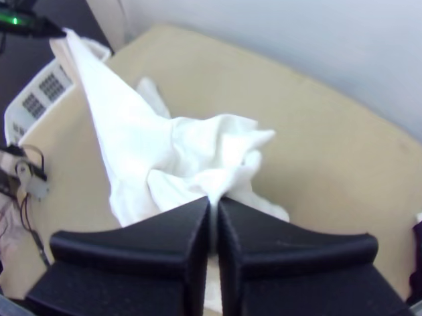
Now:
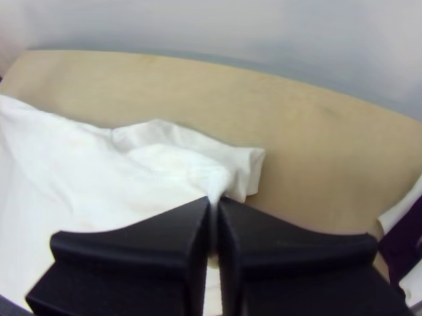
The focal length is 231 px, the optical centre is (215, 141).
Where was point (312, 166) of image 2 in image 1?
[390, 175]
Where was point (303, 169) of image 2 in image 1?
[385, 175]
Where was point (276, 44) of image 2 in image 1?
[384, 95]
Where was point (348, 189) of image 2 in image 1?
[405, 194]
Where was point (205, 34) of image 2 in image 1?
[341, 72]
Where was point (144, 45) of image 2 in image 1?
[291, 61]
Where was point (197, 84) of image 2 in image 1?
[334, 105]
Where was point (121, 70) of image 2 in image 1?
[279, 76]
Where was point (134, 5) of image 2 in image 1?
[299, 33]
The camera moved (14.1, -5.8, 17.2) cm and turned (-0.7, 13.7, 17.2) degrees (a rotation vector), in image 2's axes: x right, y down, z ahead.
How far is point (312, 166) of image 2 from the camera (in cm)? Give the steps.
Same point in image 1: (390, 175)
Lens distortion: too large to triangulate
Depth ≈ 25.4 cm
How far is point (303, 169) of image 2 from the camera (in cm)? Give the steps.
Same point in image 1: (385, 175)
Lens distortion: too large to triangulate
Depth ≈ 25.4 cm
